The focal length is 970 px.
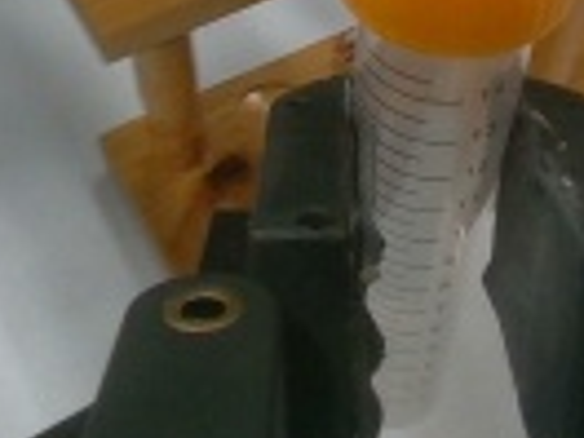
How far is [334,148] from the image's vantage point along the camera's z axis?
86mm

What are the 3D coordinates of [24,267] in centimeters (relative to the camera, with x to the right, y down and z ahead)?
(-6.9, 1.2, 25.5)

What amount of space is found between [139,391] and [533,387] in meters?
0.041

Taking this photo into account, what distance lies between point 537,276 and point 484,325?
16.0 centimetres

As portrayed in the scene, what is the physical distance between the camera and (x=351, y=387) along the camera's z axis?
79 millimetres

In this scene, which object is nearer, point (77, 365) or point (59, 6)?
point (77, 365)

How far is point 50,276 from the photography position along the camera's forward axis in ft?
0.831

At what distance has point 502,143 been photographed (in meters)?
0.088

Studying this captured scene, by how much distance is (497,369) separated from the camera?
0.235 meters

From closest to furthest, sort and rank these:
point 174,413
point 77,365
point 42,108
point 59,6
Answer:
point 174,413, point 77,365, point 42,108, point 59,6

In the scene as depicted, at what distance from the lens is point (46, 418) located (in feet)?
0.760

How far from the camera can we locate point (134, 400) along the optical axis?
6.2 centimetres

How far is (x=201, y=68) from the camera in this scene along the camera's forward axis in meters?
0.294

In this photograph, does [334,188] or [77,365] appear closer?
[334,188]

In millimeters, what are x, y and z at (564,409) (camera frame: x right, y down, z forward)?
(22, 15, 80)

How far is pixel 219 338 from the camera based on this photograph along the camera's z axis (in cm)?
6.8

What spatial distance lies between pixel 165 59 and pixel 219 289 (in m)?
0.151

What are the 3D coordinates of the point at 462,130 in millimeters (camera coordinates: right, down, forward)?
(14, -7, 80)

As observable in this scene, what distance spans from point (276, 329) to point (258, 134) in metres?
0.192

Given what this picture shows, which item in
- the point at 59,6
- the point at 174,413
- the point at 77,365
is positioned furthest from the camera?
the point at 59,6

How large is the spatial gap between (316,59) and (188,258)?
0.074m

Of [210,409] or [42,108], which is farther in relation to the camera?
[42,108]
